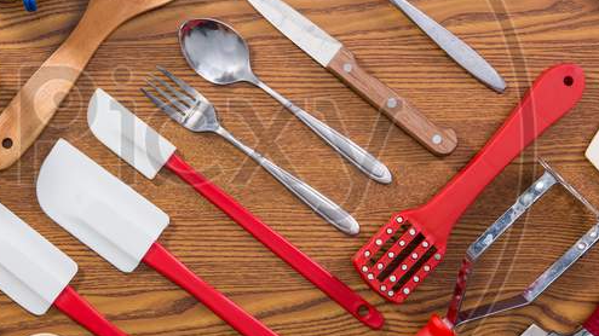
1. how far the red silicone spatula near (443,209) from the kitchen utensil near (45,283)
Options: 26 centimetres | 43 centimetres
26 centimetres
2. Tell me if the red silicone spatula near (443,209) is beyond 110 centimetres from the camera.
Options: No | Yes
No
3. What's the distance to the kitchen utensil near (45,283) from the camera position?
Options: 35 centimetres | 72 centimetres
72 centimetres
